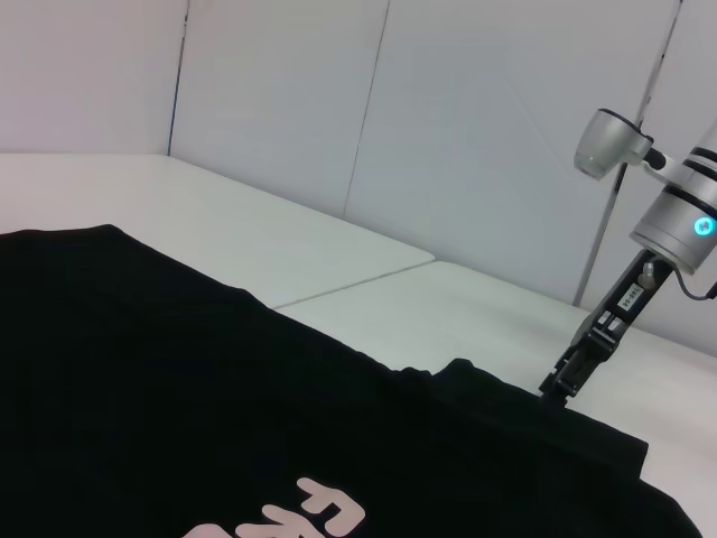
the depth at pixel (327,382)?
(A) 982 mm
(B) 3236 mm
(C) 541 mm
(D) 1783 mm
(C) 541 mm
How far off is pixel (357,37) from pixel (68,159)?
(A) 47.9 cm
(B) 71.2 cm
(A) 47.9 cm
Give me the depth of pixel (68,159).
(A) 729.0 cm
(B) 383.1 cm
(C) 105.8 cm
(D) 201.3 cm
(C) 105.8 cm
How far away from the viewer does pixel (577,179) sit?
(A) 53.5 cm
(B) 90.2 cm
(B) 90.2 cm
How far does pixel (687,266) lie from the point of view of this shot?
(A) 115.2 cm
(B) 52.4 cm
(B) 52.4 cm
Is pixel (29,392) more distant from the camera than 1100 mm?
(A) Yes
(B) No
(B) No
